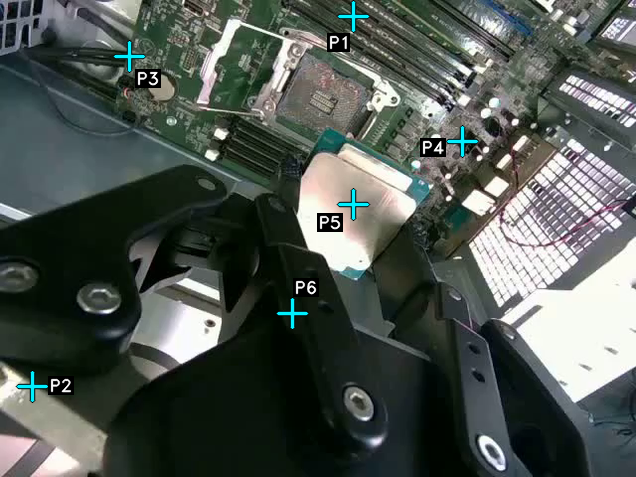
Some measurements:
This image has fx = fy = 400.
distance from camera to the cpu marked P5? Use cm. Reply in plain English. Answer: It's about 14.5cm away.
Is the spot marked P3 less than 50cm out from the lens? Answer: yes
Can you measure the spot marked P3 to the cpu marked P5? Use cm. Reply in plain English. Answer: It's about 24.3cm.
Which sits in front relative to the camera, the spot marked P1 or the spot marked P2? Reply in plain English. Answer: The spot marked P2, by the look of it.
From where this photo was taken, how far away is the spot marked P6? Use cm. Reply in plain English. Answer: I'd say 7.5cm.
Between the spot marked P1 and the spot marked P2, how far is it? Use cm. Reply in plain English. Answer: Estimated: 28.2cm.
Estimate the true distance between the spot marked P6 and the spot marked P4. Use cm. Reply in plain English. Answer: My estimate is 29.1cm.
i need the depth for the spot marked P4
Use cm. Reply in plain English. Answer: It's roughly 32.2cm from the lens.
